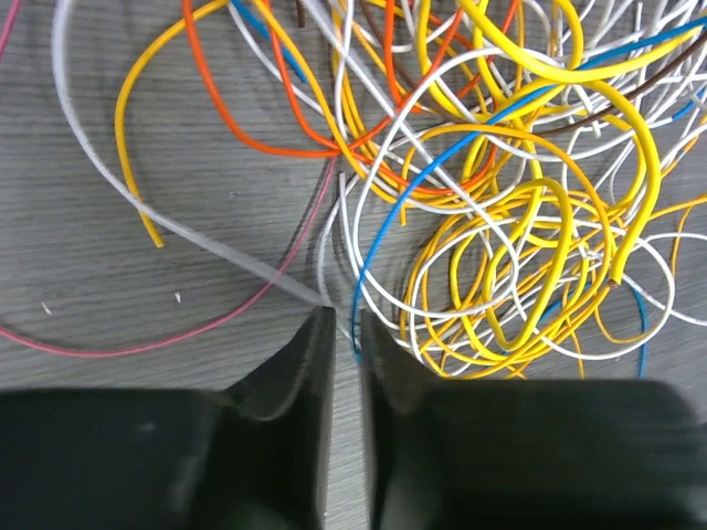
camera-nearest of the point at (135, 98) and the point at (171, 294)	the point at (135, 98)
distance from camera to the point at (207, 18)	5 inches
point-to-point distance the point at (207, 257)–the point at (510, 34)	5 inches
